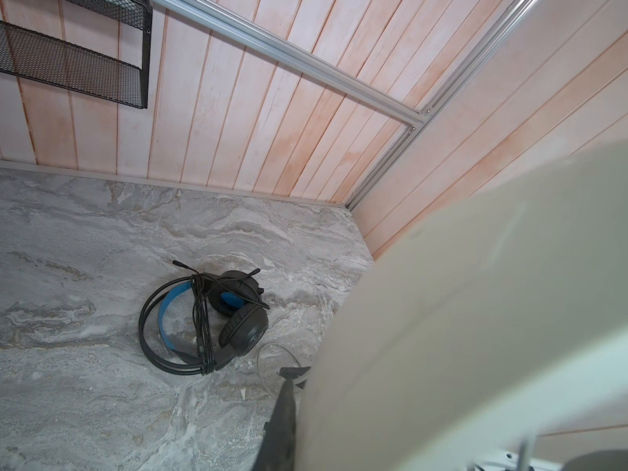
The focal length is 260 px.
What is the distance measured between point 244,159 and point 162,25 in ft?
1.047

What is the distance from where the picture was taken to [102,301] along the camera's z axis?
45.3 centimetres

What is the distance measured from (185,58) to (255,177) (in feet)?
1.117

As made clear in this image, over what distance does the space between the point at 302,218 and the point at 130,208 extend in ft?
1.536

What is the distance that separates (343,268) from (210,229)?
409mm

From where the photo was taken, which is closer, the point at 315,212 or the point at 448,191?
the point at 448,191

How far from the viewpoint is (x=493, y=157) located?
2.347ft

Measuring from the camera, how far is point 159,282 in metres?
0.523

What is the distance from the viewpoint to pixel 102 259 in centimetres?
49.0

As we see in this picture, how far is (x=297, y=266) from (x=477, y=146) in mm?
582

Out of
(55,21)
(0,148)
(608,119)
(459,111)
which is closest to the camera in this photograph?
(55,21)

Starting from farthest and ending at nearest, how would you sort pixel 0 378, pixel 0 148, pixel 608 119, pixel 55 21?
pixel 608 119, pixel 0 148, pixel 55 21, pixel 0 378

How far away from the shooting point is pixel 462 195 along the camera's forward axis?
2.531ft

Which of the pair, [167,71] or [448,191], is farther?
[448,191]

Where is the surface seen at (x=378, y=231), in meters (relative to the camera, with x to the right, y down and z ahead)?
(0.239, -0.010, 0.992)

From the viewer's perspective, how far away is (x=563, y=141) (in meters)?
0.614

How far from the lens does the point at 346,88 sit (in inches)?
25.21

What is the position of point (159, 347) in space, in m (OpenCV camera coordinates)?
(-0.277, 0.188, 0.459)

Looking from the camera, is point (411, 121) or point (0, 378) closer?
point (0, 378)

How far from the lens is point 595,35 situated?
57.8cm

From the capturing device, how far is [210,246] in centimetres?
62.9

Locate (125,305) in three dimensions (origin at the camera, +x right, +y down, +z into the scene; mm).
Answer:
(-346, 120, 469)

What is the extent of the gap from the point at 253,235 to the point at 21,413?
0.495 metres
